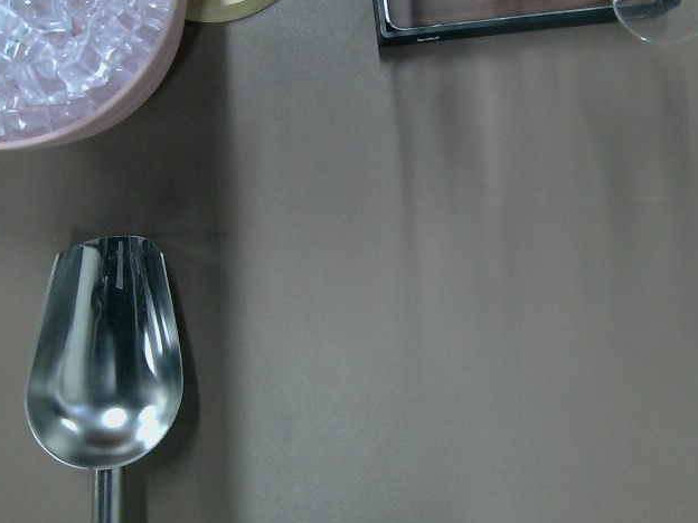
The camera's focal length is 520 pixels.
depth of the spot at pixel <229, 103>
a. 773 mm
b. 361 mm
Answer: b
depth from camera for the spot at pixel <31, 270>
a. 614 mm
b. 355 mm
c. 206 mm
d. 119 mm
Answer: b
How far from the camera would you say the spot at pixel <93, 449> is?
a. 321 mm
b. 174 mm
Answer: a
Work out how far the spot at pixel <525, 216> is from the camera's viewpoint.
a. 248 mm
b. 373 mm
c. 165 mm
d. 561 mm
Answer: b
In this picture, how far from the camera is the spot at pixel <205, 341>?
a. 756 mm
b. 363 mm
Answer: b
